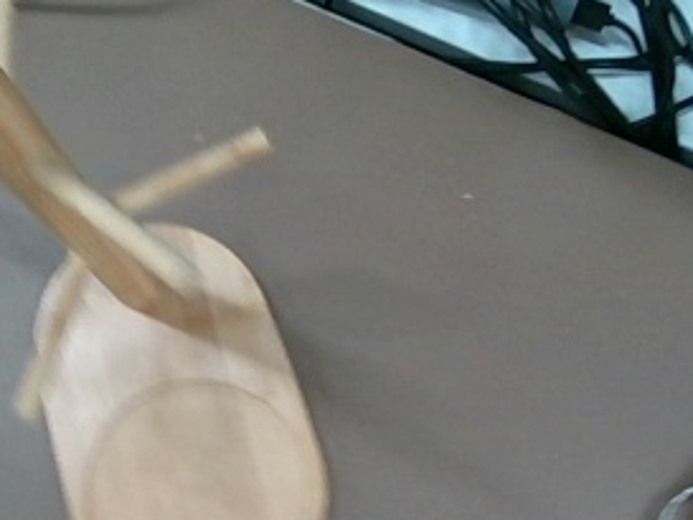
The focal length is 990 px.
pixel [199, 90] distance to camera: 57.9 cm
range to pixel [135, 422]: 52.1 cm
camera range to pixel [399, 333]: 54.6 cm
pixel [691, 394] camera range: 54.0 cm
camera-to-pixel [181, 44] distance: 58.6 cm
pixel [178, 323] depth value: 53.5 cm
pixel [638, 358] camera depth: 54.4 cm
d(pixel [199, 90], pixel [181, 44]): 3.0 cm
